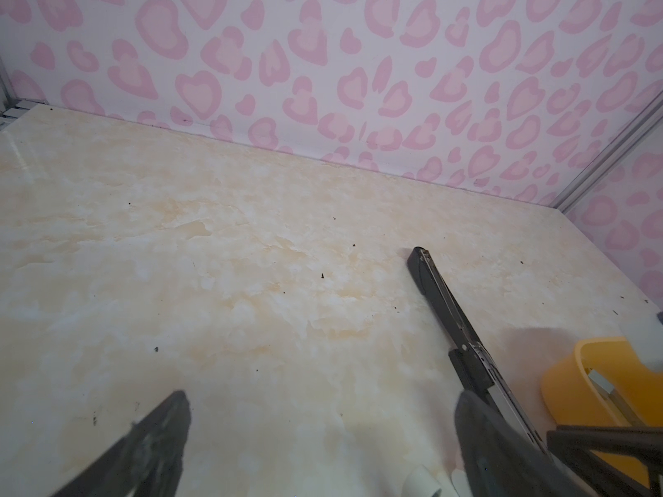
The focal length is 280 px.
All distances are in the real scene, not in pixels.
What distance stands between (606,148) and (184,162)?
918mm

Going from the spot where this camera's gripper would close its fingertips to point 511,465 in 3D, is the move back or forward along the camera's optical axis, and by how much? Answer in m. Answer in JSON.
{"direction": "back", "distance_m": 0.025}

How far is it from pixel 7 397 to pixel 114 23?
0.46m

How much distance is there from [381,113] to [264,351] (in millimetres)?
467

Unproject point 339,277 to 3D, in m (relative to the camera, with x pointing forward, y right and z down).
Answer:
(0.363, 0.010, 0.035)

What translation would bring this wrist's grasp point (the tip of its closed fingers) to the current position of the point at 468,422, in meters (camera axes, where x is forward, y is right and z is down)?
(-0.006, 0.047, 0.000)

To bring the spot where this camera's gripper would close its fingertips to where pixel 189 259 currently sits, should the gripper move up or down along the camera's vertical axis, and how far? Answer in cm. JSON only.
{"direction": "up", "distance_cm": 3.9}

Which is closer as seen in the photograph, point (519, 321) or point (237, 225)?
point (237, 225)

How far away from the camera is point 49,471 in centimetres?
17.3

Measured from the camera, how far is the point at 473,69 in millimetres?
520

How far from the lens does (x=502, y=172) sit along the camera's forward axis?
0.69m

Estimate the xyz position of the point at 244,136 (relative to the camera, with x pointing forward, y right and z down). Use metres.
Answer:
(0.530, -0.169, -0.202)

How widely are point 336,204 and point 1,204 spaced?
409mm

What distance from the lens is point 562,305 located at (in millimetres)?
473

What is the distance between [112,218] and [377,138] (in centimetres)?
47.4

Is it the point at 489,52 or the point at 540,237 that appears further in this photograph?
the point at 540,237

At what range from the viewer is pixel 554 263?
555 mm

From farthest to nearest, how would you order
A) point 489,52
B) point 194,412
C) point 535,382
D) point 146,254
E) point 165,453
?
point 489,52 > point 535,382 > point 146,254 > point 194,412 > point 165,453

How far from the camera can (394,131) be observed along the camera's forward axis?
1.890ft

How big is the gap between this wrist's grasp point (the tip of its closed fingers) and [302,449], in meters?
0.17

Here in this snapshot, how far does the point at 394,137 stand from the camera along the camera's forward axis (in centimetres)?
58.3

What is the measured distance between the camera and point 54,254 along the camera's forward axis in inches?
10.47

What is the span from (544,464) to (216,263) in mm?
314

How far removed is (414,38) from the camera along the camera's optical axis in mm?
472

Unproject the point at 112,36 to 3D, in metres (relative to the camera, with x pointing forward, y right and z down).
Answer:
(0.400, -0.328, -0.297)

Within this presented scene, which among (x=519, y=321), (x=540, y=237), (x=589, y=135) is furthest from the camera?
(x=589, y=135)

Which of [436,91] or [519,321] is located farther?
[436,91]
